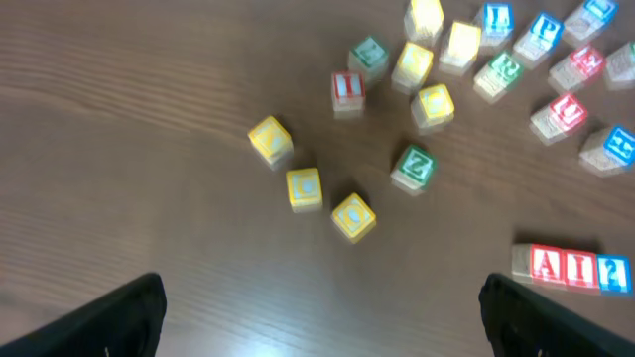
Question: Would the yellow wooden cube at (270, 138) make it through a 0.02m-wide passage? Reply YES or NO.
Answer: NO

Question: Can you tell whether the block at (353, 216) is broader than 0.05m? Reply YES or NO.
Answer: NO

